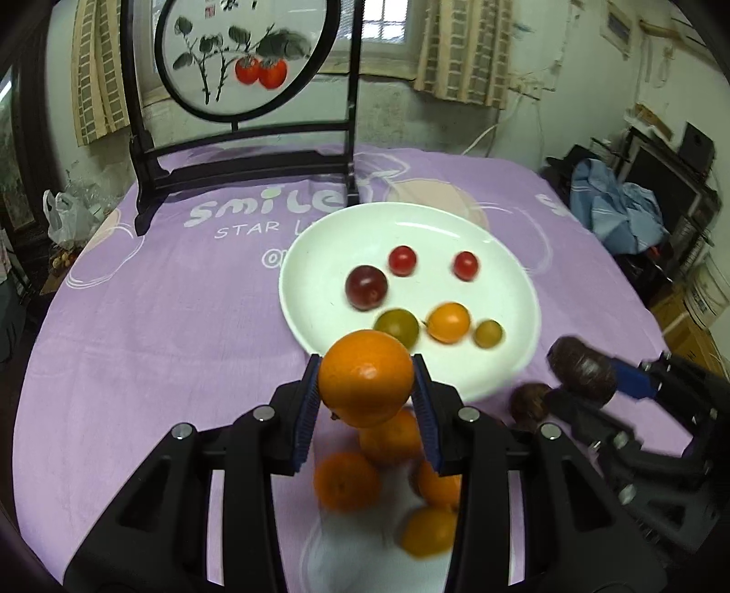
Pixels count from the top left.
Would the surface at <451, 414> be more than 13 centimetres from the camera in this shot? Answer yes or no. No
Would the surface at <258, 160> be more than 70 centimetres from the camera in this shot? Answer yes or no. No
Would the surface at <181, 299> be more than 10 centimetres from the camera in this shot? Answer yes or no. Yes
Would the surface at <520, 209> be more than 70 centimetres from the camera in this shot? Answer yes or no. No
